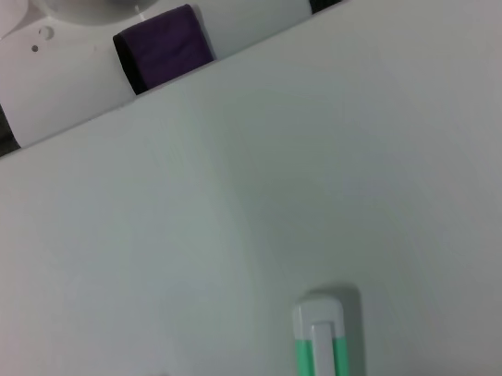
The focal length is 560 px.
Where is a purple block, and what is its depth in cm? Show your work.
Location: (165, 46)
Endpoints: (122, 65), (202, 31)
Size in pixels = √((202 − 122)² + (65 − 31)²) = 87 px
Physical size ≈ 11.1 cm
Distance = focal length × physical size / size in pixels = 560 × 11.1 / 87 = 71.4 cm
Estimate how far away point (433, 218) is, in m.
0.188
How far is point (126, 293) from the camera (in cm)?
19.7
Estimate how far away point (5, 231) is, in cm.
20.0
